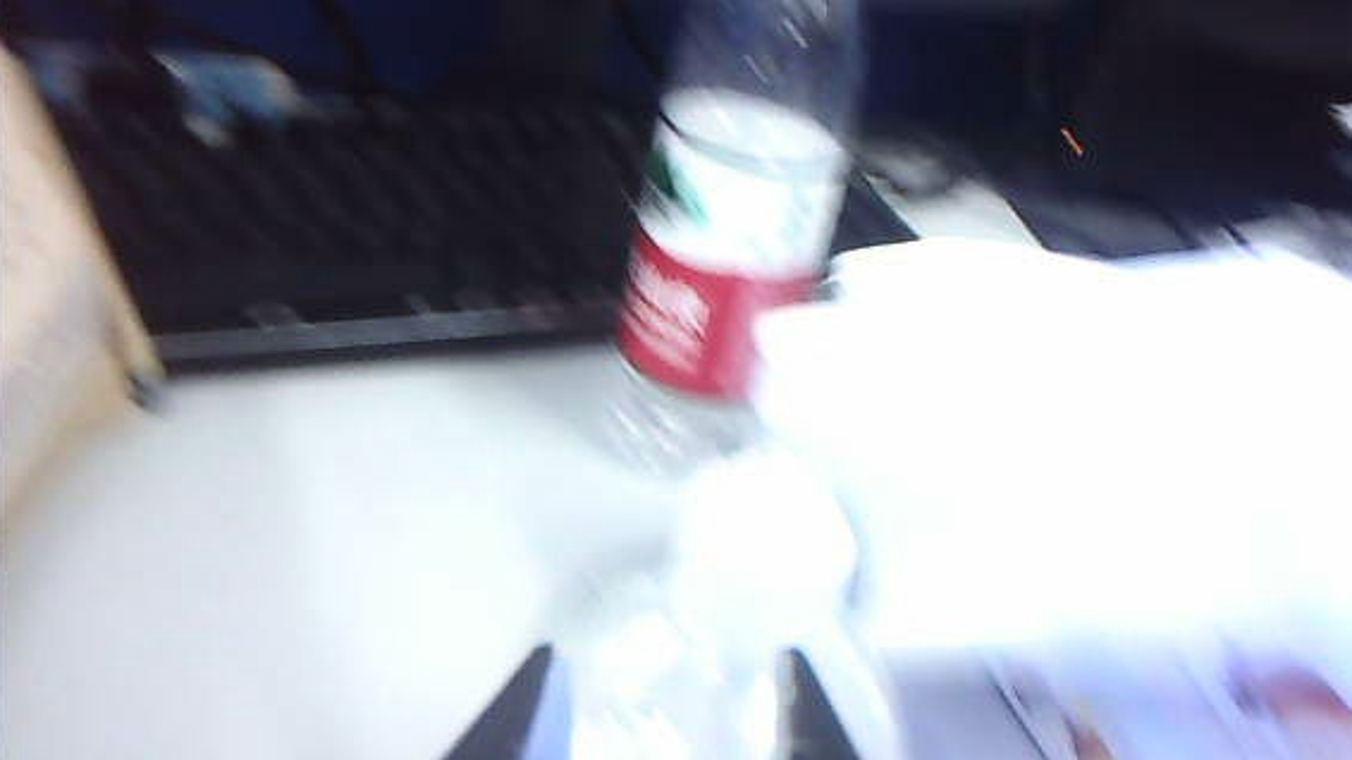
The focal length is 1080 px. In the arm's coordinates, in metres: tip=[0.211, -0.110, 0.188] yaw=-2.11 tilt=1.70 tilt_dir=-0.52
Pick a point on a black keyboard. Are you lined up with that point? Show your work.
Black keyboard: at (380, 228)
Where the gripper would land if lowered vertically: below the image
Error right in the image: about -0.126 m
Error up in the image: about 0.317 m
Image right, in the arm's axes = (cos(yaw), sin(yaw)) = (cos(-2.11), sin(-2.11)) = (-0.513, -0.858)
Image up, in the arm's axes = (-sin(yaw), cos(yaw)) = (0.858, -0.513)
Move = error right * image right + error up * image up = -0.126 * (-0.513, -0.858) + 0.317 * (0.858, -0.513) = (0.337, -0.055) m
Target = tip + move = (0.211, -0.110) + (0.337, -0.055) = (0.548, -0.165) m
Distance to move = sqrt(0.337^2 + (-0.055)^2) = 0.341 m
Lined up (within 0.02 m)? 0.341 >= 0.02, so no
